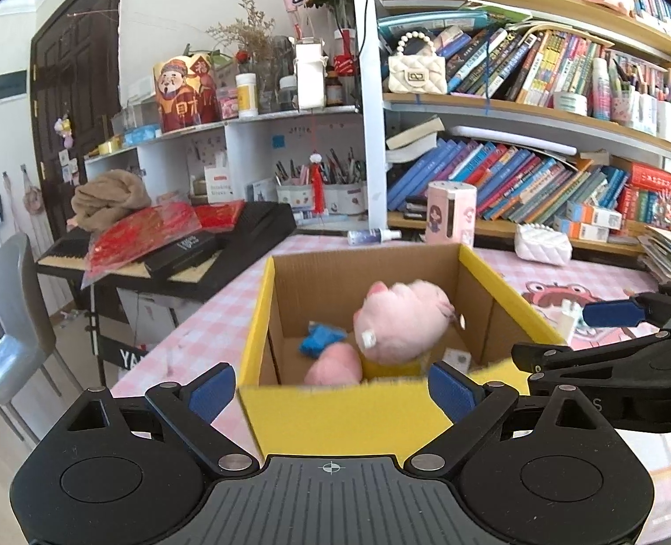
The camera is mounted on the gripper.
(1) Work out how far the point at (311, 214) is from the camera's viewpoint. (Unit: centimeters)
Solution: 87.4 cm
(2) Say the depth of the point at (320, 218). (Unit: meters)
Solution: 0.874 m
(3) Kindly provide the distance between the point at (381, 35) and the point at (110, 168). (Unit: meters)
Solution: 1.148 m
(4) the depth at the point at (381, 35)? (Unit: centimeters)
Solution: 59.2 cm
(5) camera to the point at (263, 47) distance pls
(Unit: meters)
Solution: 0.728 m
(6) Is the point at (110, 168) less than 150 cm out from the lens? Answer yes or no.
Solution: Yes
